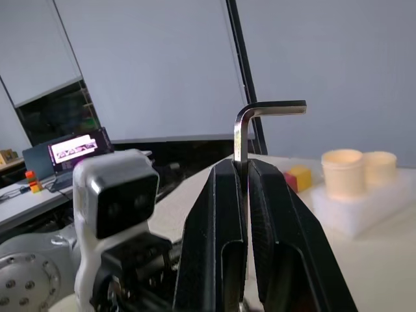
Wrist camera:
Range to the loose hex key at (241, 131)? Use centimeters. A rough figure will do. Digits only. 10
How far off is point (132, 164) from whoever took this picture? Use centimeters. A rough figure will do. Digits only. 16
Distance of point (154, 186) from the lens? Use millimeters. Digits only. 162
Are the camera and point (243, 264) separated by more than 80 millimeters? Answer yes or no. No
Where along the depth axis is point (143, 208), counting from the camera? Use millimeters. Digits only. 163
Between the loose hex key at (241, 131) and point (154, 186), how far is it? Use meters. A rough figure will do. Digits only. 0.09
